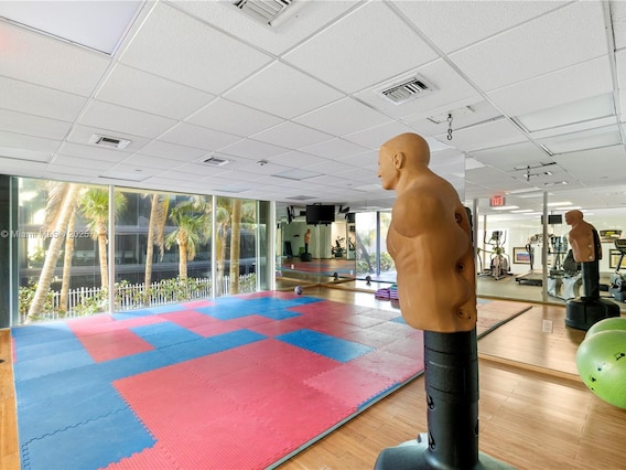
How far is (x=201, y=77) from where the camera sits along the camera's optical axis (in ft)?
7.37

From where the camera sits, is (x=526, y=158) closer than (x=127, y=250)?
Yes

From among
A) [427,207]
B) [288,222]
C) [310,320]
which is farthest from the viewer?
[288,222]

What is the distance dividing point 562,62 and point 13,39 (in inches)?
130

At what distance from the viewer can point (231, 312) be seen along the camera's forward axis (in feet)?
22.0

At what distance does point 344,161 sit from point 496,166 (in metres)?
2.35

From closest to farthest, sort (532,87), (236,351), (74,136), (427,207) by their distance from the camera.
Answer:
(427,207) < (532,87) < (74,136) < (236,351)

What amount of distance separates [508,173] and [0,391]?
7476 mm

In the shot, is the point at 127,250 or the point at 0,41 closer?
the point at 0,41

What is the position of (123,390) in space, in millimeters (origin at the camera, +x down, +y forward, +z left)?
(1624, 3294, 1987)

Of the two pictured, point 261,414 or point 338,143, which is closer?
point 261,414

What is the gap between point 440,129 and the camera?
3400mm

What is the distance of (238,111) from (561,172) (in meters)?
5.52

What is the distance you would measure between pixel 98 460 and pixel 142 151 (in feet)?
10.9

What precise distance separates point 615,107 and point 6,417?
604cm

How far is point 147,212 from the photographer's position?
7.74m

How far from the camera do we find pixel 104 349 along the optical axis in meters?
4.50

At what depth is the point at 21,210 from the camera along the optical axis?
564 cm

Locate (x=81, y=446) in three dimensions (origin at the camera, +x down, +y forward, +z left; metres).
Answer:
(1.62, 2.39, 1.78)

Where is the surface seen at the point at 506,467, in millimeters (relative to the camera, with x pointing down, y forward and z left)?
(1318, 1870, -1095)

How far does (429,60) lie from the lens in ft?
6.83

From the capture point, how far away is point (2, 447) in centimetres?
237

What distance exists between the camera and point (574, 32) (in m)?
1.82
